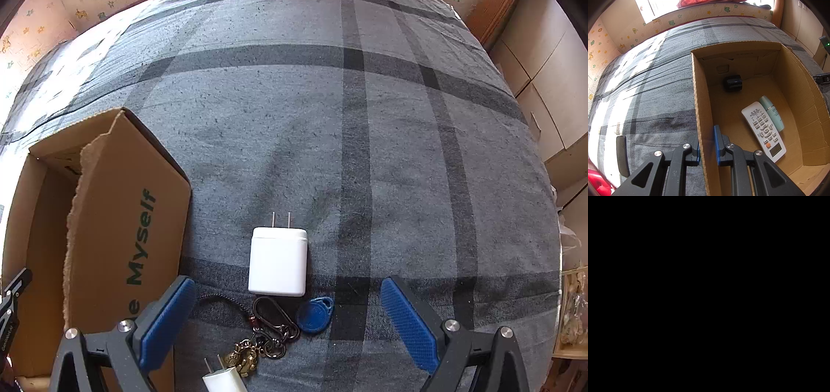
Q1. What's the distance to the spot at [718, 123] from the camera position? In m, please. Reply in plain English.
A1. I'd estimate 0.193 metres.

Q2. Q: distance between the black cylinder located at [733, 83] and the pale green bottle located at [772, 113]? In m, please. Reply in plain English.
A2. ~0.108 metres

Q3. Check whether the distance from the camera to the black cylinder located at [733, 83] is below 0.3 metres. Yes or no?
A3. yes

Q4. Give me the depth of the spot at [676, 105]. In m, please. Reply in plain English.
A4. Estimated at 0.234 metres.

